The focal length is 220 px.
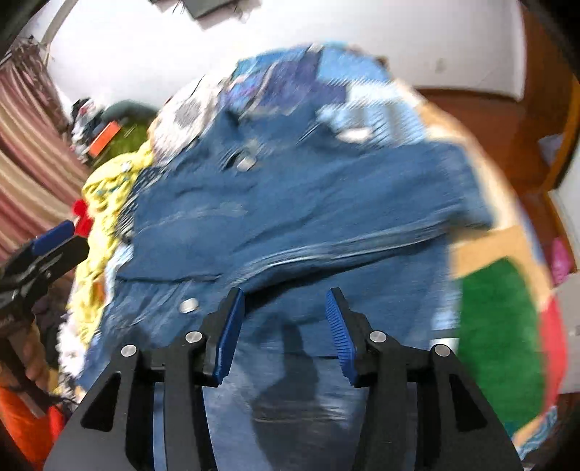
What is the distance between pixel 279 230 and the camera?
0.222 meters

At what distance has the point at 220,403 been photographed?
4.71 inches

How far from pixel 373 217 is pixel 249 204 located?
14.7 cm

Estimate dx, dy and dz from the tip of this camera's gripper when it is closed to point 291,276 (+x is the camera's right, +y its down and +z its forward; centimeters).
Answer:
(0.6, -0.7, 5.1)

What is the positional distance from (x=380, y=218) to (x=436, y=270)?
0.066 m

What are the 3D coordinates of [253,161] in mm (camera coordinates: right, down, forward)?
(-41, -108, 293)

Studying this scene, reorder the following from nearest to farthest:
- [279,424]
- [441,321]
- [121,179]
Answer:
[279,424]
[441,321]
[121,179]

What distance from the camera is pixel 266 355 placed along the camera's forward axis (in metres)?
0.147

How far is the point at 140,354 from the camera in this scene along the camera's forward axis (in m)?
0.061

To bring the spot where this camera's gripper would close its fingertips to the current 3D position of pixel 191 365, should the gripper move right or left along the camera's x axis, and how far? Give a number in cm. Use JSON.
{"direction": "left", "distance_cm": 3.0}

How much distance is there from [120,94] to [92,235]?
148.7 cm

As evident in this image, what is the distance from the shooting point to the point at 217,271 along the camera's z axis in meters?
0.225

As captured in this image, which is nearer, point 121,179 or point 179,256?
point 179,256

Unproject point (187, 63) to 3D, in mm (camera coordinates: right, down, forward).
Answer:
(-627, -1168, 1039)

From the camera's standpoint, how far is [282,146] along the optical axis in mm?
286

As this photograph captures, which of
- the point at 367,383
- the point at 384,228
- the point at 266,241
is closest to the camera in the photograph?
the point at 367,383

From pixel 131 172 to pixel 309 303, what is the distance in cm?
63.1

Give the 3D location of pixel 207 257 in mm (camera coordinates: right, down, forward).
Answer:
(-84, 20, 242)

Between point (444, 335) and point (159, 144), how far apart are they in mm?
753

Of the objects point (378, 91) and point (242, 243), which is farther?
point (378, 91)

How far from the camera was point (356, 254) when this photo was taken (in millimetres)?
170

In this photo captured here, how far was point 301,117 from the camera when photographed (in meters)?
0.286

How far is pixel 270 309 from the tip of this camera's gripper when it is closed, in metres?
0.055

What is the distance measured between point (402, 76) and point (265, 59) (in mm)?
1096

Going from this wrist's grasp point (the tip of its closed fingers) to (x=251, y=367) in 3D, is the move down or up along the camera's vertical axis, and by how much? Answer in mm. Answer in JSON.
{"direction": "down", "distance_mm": 54}

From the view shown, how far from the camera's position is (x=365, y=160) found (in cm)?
21.7

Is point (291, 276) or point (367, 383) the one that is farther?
point (291, 276)
